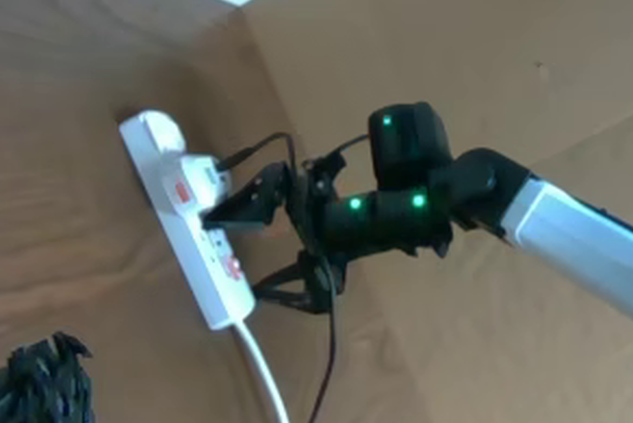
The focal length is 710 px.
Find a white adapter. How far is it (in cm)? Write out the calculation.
Position in the image: (187, 185)
Opposite edges: (153, 112), (246, 313)
Size in the image = sqrt((246 - 153)**2 + (313 - 112)**2) = 221 px
True size ~ 20.2 cm
Depth = focal length * true size / size in the image = 710 * 20.2 / 221 = 64.9 cm
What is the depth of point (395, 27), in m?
1.02
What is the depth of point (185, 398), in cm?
55.6
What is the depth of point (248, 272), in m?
0.74
